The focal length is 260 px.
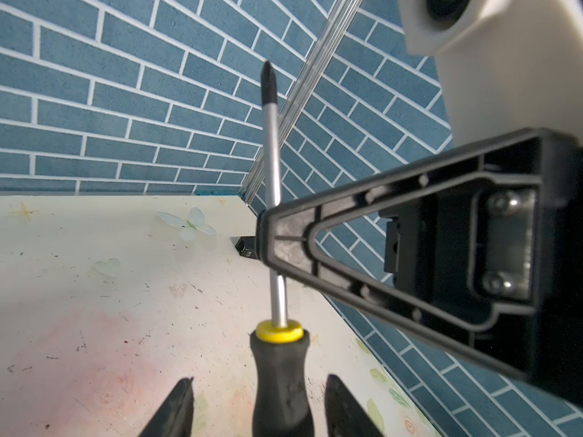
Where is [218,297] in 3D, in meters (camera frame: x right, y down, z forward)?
(-0.120, 0.120, 0.397)

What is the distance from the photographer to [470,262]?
0.087m

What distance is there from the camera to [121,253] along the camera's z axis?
350 mm

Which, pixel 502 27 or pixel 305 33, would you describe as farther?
pixel 305 33

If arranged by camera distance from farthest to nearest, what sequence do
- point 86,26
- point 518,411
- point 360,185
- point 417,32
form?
point 518,411 > point 86,26 > point 417,32 > point 360,185

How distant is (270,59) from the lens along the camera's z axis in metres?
0.529

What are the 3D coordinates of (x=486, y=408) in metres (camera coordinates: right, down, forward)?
(0.341, 0.316, 0.492)

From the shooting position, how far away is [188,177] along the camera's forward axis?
1.848ft

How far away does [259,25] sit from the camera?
0.467 m

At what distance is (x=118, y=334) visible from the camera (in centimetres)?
27.1

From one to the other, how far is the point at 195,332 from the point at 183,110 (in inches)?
14.08

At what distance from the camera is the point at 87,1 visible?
0.946 ft

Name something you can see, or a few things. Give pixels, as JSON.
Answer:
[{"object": "screwdriver", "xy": [281, 384]}]

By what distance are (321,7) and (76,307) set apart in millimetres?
629

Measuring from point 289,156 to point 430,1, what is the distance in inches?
22.61

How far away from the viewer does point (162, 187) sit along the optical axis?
0.525m

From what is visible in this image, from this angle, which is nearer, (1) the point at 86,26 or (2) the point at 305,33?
(1) the point at 86,26

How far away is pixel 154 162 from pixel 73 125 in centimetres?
14.3
